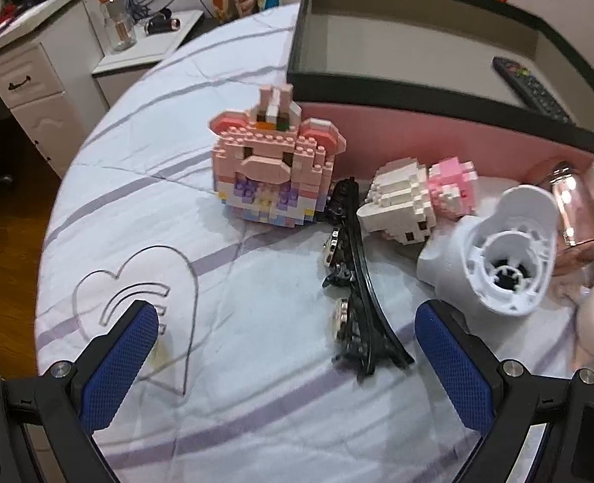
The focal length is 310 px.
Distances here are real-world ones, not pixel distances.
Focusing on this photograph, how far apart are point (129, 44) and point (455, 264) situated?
110.4cm

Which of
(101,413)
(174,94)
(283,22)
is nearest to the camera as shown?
(101,413)

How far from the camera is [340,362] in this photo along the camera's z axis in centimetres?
11.4

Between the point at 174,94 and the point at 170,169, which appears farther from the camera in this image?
the point at 174,94

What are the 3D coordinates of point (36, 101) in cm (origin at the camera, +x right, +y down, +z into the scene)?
(-80.0, -40.8, 62.7)

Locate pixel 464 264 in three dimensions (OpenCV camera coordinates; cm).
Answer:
(6.2, 1.0, 10.4)

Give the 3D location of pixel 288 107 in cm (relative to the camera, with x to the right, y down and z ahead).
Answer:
(-0.3, -5.1, 11.0)

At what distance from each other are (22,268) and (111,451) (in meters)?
1.275

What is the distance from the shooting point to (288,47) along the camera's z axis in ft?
0.734

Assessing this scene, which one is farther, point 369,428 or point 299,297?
point 299,297

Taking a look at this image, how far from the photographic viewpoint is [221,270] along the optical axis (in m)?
0.132

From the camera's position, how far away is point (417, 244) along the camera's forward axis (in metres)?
0.138

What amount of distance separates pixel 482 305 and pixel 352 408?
0.060 m

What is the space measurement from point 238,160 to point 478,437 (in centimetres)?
15.7

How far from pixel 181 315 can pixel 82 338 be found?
0.171ft

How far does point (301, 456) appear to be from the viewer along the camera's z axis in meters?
0.096

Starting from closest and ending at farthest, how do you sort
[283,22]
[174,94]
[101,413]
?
1. [101,413]
2. [174,94]
3. [283,22]

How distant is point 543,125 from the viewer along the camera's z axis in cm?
11.0

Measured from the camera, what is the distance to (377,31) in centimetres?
23.7

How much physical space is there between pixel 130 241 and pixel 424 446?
160 mm

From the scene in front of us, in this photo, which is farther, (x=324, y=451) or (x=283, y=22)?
(x=283, y=22)

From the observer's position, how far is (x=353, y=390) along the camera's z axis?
0.357 feet

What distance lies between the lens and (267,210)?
0.135m
